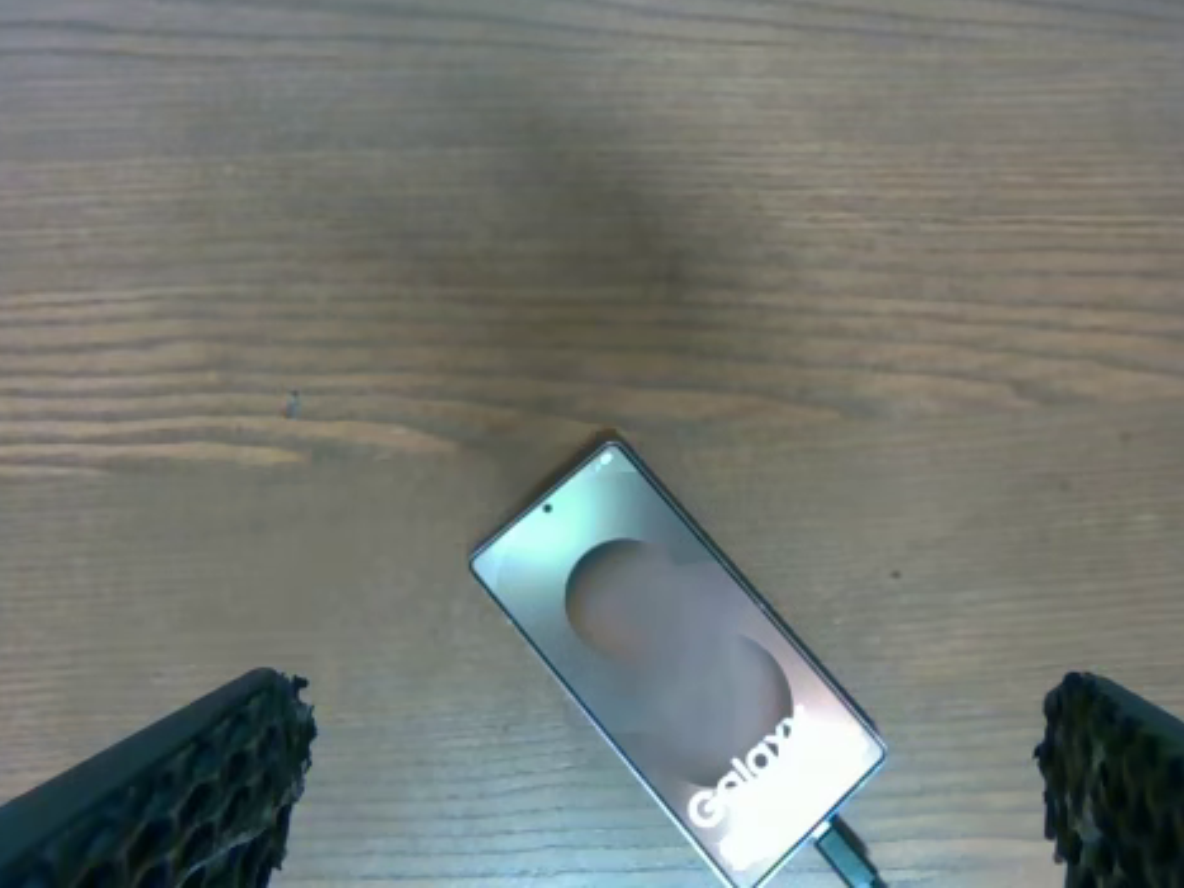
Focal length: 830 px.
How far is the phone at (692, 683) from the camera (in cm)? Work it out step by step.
Physical size ≈ 16.0 cm
Edges: (535, 501), (816, 825)
Size in the image = √((816 − 535)² + (825 − 501)²) = 429 px
Distance = focal length × physical size ÷ size in the image = 830 × 16.0 ÷ 429 = 31.0 cm
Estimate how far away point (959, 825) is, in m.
0.32
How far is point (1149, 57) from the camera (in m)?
0.42
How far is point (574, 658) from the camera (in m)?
0.31
